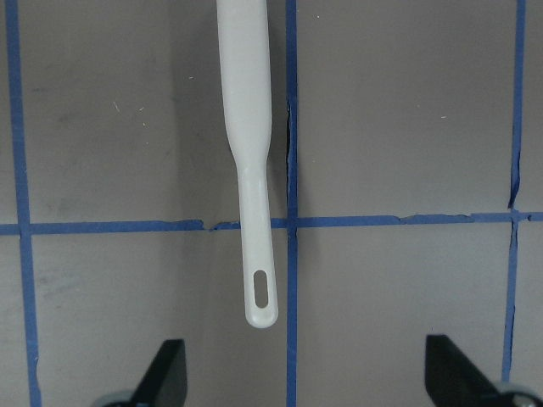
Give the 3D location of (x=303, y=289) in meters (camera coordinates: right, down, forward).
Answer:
(0.030, 0.083, 0.385)

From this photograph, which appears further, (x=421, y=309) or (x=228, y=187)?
(x=421, y=309)

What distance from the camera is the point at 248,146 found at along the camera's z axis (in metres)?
0.31

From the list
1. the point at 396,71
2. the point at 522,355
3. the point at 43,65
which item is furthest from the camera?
the point at 522,355

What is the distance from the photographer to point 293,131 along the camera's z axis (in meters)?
0.37

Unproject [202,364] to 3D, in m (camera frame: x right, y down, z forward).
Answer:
(-0.067, 0.153, 0.378)

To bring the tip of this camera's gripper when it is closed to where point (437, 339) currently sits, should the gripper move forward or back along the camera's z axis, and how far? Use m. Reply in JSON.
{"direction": "back", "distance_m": 0.022}

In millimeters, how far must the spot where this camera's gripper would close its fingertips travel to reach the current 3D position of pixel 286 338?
240

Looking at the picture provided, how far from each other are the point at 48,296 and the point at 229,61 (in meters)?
0.26

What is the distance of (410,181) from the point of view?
39.0 centimetres

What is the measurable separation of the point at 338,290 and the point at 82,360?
0.817ft

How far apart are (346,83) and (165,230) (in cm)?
21.7

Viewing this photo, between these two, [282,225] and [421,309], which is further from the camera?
[421,309]

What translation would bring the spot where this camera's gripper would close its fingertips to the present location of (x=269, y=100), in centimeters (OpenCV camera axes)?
(-1.5, -14.0, 15.0)

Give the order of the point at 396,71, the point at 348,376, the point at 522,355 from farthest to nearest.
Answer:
the point at 522,355, the point at 348,376, the point at 396,71

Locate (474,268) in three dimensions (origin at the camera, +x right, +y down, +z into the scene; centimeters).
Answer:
(21.1, 6.6, 41.0)

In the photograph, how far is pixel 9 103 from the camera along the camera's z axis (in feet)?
1.09

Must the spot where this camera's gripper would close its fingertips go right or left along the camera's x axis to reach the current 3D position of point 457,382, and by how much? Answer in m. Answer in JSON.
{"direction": "right", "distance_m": 0.044}

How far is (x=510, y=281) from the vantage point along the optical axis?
1.371ft

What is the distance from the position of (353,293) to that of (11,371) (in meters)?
0.33

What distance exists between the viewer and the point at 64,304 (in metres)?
0.35

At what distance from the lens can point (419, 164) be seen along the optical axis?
1.278ft

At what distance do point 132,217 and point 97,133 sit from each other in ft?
0.26

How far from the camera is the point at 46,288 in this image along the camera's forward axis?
35.0 cm

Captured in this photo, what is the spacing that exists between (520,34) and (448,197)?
17.8cm

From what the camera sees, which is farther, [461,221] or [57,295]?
[461,221]

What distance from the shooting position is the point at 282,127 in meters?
0.37
